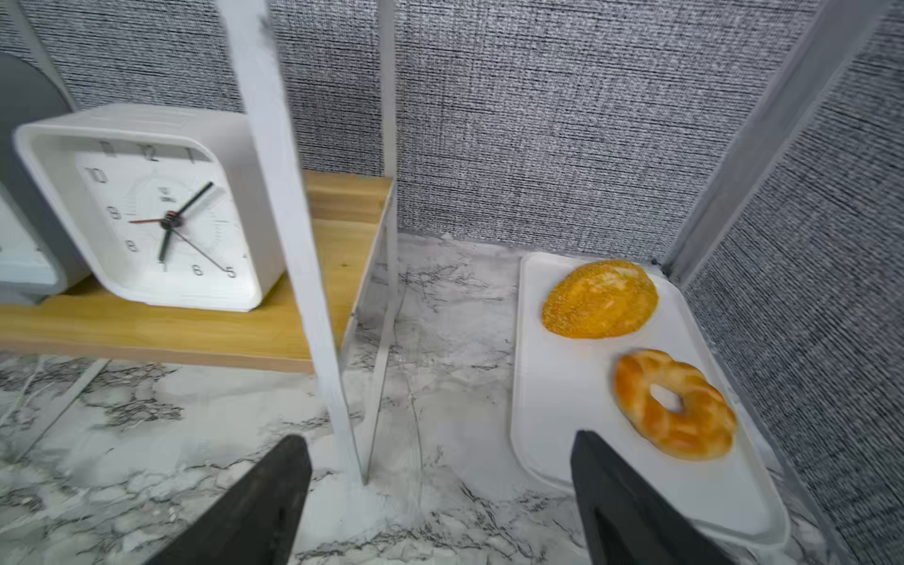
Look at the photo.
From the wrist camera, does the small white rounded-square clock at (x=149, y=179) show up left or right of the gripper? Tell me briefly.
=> Left, as far as I can tell.
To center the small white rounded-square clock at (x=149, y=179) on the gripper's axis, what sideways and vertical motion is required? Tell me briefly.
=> Shift 133 mm to the left and 60 mm up.
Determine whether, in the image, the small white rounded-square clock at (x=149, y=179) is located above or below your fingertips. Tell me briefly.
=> In the image, the small white rounded-square clock at (x=149, y=179) is above the fingertips.
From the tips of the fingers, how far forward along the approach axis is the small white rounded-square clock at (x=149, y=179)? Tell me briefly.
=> Approximately 81 mm.
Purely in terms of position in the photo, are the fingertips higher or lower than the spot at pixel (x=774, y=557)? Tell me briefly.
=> The fingertips are higher in the photo.
